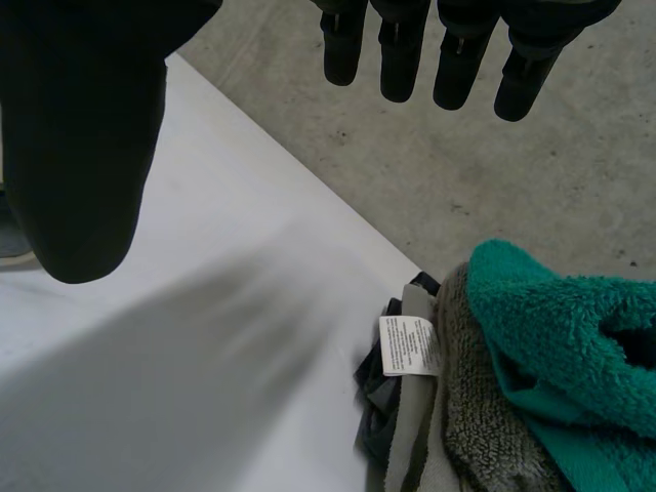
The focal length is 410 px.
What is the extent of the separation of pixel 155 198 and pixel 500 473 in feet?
0.841

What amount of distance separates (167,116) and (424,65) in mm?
361

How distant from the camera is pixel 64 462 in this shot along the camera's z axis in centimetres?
13.1

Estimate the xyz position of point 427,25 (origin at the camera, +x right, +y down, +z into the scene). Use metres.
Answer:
(0.143, -0.300, 0.553)

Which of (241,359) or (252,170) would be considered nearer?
(241,359)

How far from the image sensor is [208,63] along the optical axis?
649 mm

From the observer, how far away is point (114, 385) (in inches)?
6.36

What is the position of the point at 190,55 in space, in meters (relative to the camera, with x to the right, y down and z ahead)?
(-0.219, -0.304, 0.653)

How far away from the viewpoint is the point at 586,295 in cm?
14.4

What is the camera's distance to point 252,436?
187 mm

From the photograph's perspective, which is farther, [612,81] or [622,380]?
[612,81]

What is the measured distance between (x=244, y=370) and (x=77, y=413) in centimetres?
8.4

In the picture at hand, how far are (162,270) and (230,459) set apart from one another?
0.111 metres

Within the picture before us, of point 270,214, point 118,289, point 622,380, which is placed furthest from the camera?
point 270,214

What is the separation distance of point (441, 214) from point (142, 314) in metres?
0.497

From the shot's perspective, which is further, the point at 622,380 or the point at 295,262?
the point at 295,262

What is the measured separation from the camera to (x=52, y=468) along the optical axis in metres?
0.128

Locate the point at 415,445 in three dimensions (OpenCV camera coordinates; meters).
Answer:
(0.045, 0.101, 0.199)

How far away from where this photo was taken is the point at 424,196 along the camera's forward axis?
0.611 meters

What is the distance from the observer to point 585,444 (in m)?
0.151

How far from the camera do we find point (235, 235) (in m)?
0.316

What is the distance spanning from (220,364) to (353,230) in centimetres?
35.9

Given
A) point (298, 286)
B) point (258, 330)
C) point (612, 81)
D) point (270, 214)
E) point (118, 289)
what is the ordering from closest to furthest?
point (118, 289), point (258, 330), point (298, 286), point (270, 214), point (612, 81)
